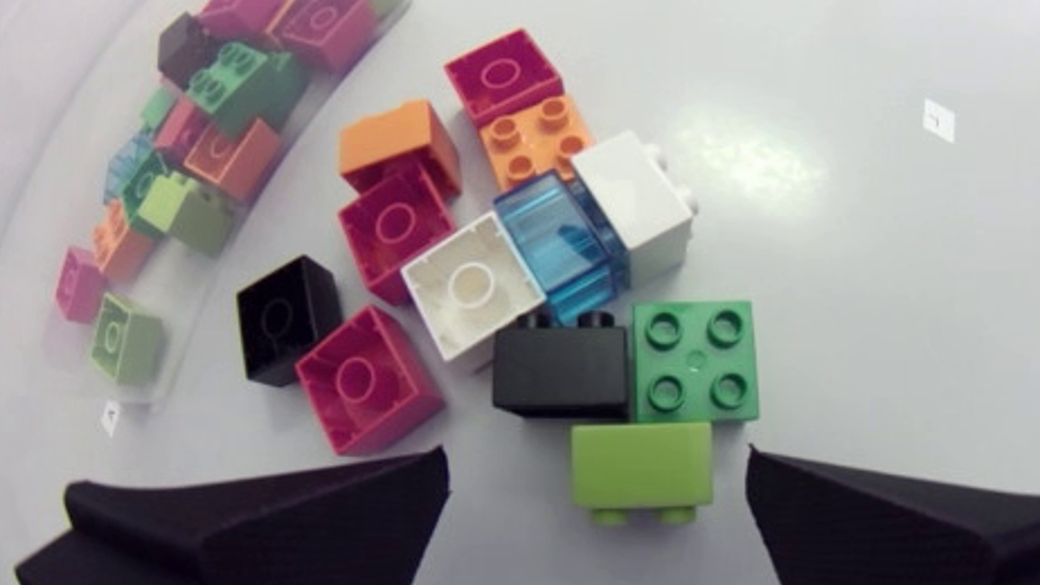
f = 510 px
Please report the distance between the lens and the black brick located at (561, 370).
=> Depth: 11.8 cm.
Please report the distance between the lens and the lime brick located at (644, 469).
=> Depth: 11.1 cm.
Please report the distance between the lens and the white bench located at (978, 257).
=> Depth: 14.6 cm.
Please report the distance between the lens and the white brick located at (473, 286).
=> Depth: 13.6 cm.
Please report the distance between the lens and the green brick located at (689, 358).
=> Depth: 12.7 cm.
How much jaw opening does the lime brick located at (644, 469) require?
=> About 1.9 cm.
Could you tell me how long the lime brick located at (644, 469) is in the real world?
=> I'd guess 3.1 cm.
